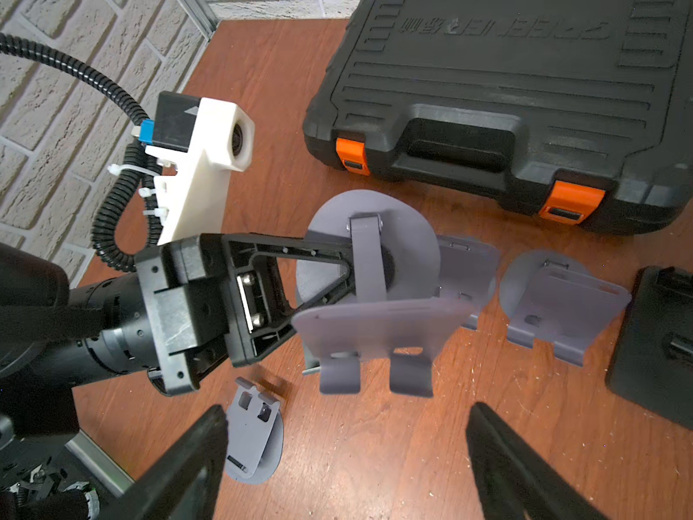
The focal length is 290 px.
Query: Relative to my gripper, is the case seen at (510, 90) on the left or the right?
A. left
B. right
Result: B
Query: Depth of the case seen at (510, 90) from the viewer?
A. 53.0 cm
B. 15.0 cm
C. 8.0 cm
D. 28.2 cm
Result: D
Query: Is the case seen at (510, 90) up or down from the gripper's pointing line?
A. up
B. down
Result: A
